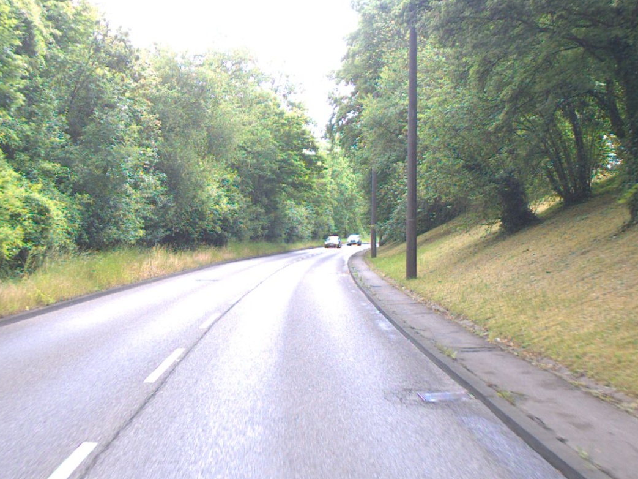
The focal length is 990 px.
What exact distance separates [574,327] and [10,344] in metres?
7.70

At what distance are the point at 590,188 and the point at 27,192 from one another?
63.0ft

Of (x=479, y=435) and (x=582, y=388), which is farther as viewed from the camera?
(x=582, y=388)

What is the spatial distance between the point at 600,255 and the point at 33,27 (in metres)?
17.0

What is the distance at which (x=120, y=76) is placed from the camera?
29.5m

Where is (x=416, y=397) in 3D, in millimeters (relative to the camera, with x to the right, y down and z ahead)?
(946, 1464, 9658)

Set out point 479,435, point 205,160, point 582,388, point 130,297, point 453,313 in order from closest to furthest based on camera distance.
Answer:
1. point 479,435
2. point 582,388
3. point 453,313
4. point 130,297
5. point 205,160

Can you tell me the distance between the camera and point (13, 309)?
57.0 ft

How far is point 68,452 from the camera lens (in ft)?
22.6

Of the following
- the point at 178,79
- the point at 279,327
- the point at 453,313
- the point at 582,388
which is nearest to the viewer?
the point at 582,388

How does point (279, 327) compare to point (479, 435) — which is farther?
point (279, 327)

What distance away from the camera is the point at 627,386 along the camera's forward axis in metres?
9.26

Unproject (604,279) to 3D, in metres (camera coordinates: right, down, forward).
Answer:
(4.42, 0.58, 15.53)

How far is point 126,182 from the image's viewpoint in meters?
29.9

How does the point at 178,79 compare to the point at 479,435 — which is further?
the point at 178,79

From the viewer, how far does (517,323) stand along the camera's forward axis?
47.2ft

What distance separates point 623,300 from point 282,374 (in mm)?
5078

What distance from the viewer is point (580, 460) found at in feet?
21.6

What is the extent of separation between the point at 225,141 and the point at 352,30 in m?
25.8

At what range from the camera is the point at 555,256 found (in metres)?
21.3

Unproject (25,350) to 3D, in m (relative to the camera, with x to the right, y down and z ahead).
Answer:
(-3.85, 1.39, 12.87)

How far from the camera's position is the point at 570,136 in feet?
112

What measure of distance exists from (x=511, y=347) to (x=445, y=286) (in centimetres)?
1042
